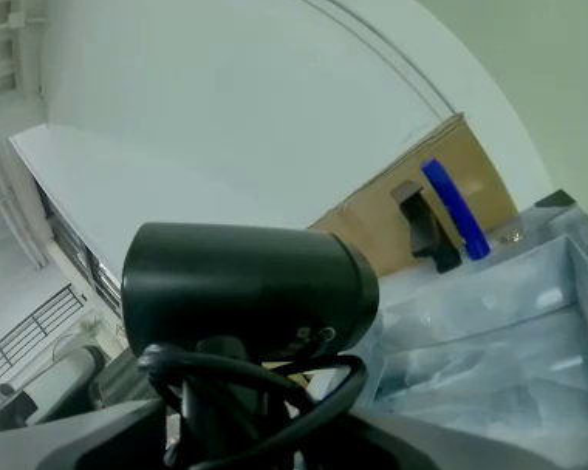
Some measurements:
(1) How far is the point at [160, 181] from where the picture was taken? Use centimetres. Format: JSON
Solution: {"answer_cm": 81.5}
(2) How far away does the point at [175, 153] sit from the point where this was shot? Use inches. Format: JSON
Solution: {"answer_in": 28.2}
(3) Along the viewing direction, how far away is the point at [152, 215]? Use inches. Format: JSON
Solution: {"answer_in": 37.4}
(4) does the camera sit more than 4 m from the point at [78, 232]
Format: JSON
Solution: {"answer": false}
